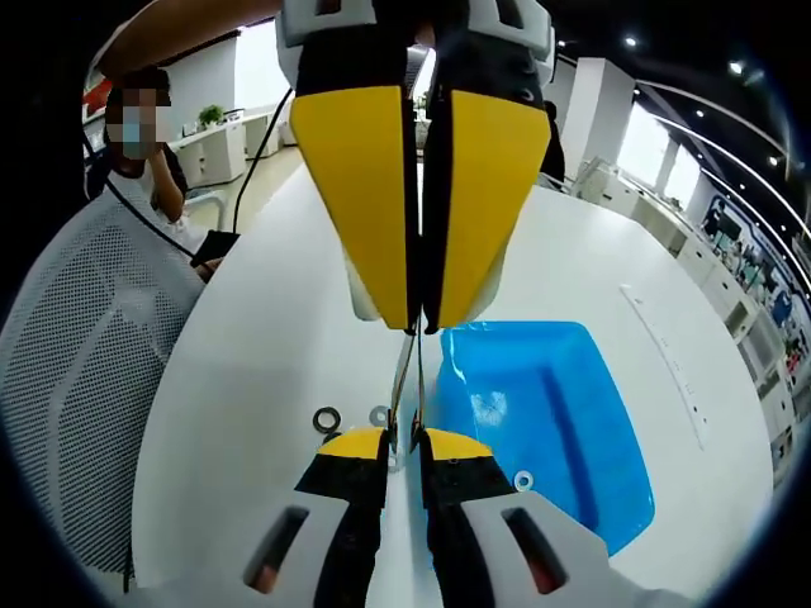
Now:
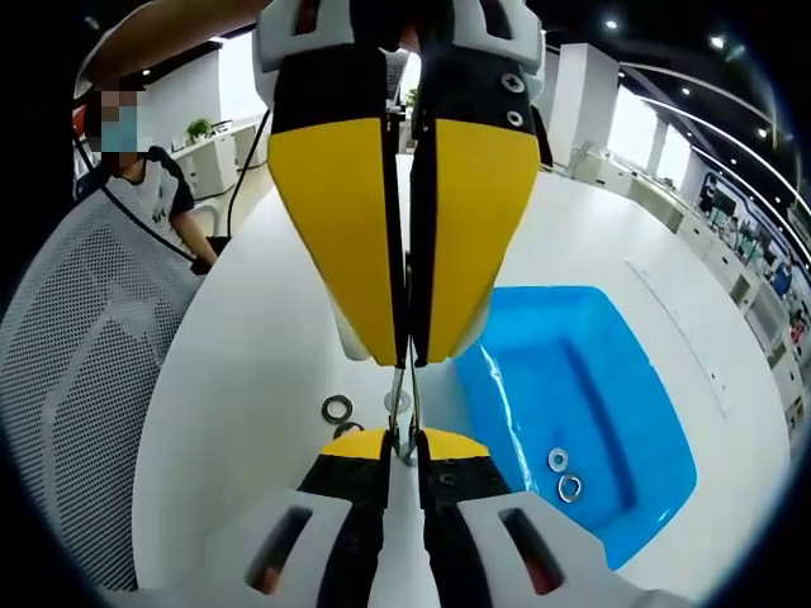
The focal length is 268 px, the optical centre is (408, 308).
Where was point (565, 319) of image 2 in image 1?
[546, 350]
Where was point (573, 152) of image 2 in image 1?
[582, 167]
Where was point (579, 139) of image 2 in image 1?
[589, 154]
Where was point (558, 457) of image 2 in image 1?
[523, 479]
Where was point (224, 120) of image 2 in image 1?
[237, 109]
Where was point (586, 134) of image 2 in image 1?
[596, 149]
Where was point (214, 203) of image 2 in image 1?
[221, 194]
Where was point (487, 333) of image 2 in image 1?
[468, 359]
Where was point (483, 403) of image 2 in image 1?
[455, 426]
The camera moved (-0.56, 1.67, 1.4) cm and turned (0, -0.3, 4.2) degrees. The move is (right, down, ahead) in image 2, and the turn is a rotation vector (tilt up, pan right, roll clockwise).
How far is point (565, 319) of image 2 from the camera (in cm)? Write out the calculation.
In image 1: (546, 350)
Lens distortion: too large to triangulate
Depth ~ 17.9 cm
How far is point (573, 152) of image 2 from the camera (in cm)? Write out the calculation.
In image 1: (582, 167)
Lens distortion: too large to triangulate
Depth ~ 270.5 cm
